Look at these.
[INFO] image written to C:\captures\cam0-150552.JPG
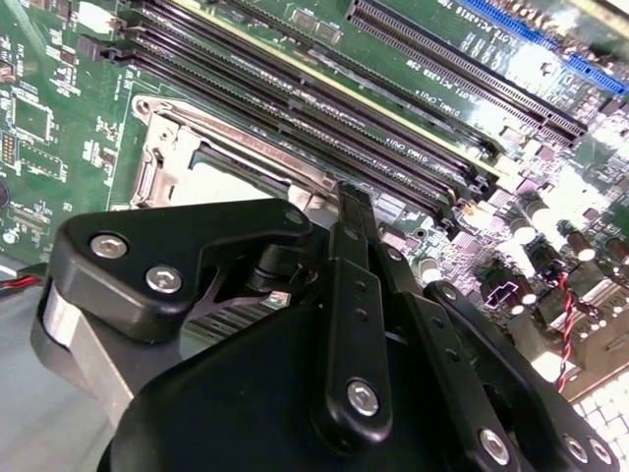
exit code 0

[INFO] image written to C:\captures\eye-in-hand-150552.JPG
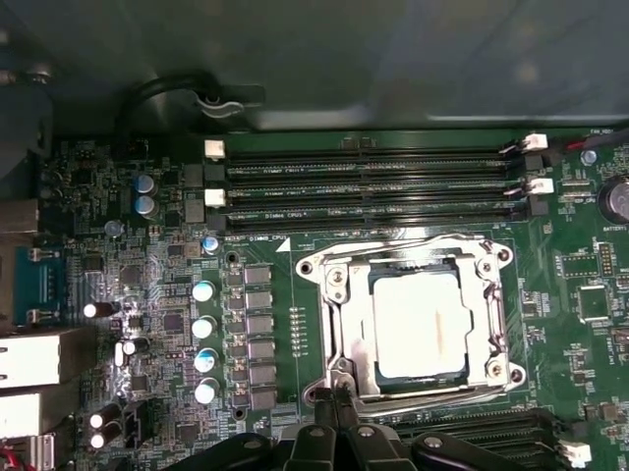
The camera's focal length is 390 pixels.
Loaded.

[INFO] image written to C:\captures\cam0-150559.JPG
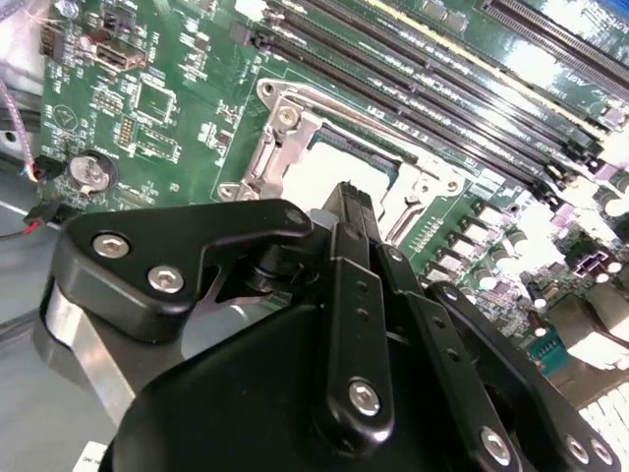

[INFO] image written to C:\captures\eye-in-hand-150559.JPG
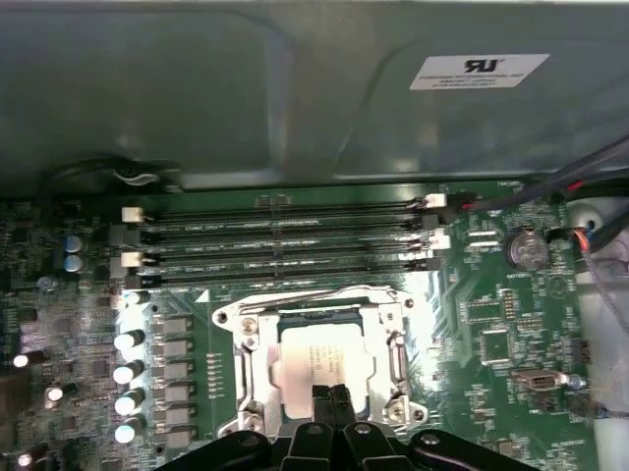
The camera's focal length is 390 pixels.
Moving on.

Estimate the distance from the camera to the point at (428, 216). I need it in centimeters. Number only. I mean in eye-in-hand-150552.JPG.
18.1
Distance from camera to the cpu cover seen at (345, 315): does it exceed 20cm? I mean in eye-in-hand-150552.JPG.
no
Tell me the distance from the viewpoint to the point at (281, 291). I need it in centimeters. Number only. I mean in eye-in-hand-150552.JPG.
17.1
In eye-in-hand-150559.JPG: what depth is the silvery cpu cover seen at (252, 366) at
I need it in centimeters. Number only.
18.4
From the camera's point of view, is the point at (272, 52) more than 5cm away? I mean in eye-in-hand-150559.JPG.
yes
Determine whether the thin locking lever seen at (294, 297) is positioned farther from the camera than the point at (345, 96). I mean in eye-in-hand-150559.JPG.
yes
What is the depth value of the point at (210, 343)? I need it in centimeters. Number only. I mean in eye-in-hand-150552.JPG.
16.5
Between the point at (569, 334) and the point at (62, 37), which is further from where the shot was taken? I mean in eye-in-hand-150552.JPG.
point at (569, 334)
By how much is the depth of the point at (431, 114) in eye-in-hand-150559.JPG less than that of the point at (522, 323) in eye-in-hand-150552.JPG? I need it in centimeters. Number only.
5.6
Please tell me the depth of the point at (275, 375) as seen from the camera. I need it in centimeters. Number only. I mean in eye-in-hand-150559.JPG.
18.4
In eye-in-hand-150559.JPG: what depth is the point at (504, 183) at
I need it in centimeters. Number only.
21.3
